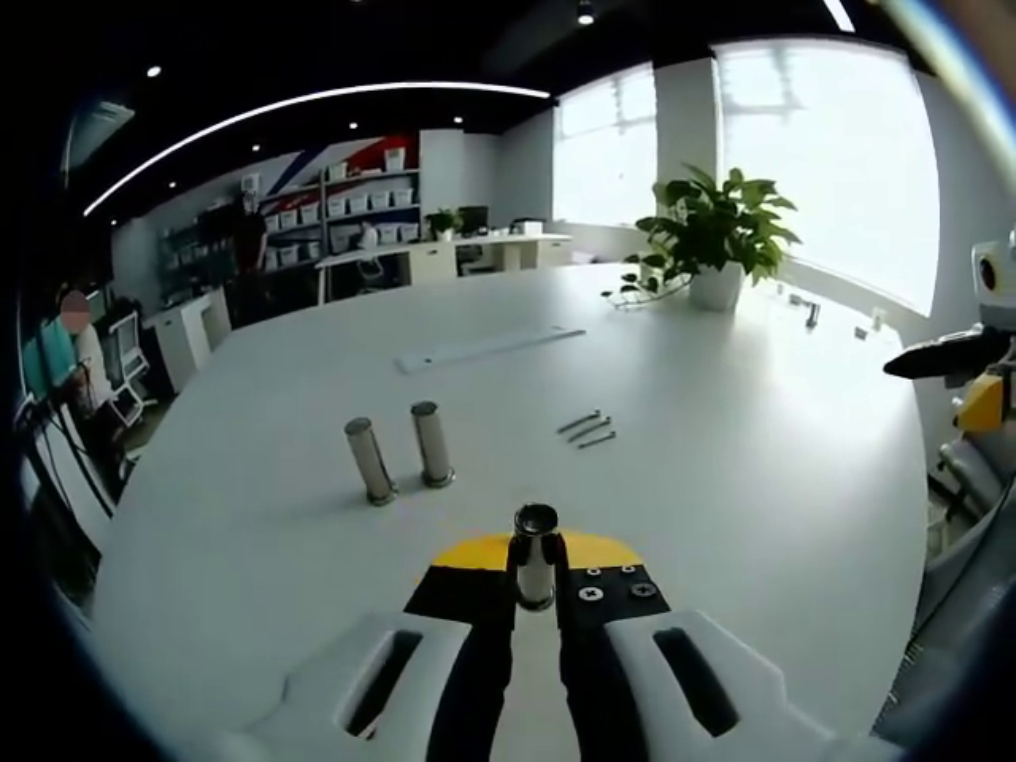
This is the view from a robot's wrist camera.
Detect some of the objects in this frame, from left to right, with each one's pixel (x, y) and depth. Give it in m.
1. white storage bin: [335, 205], 3.959 m
2. white storage bin: [357, 203], 4.115 m
3. white storage bin: [394, 159], 4.067 m
4. white storage bin: [400, 199], 4.433 m
5. white desk: [427, 261], 2.684 m
6. green potted plant: [443, 223], 3.027 m
7. green potted plant: [707, 235], 0.616 m

